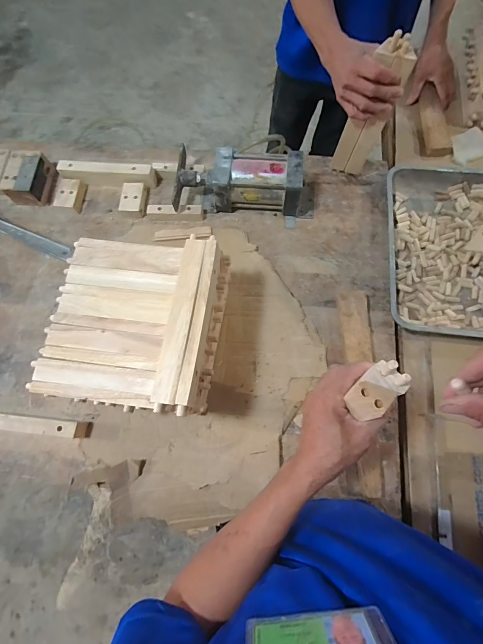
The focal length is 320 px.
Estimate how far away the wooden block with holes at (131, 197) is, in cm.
73.7
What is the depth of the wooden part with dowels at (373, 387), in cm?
35.3
